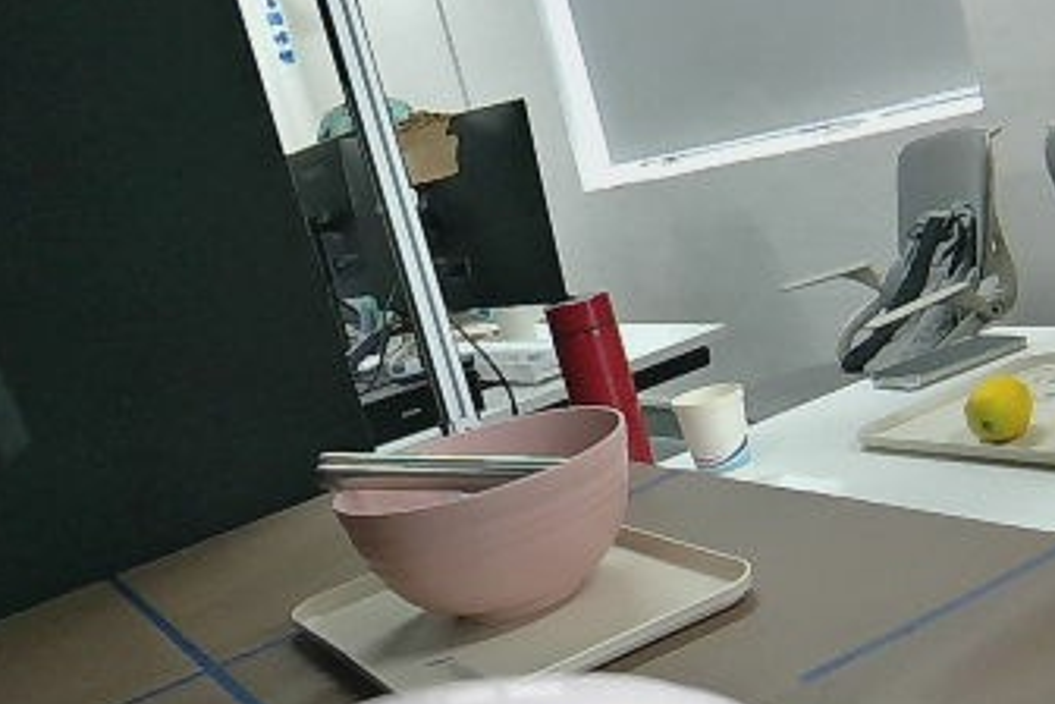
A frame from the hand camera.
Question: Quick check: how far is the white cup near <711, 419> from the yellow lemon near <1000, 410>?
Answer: 270 millimetres

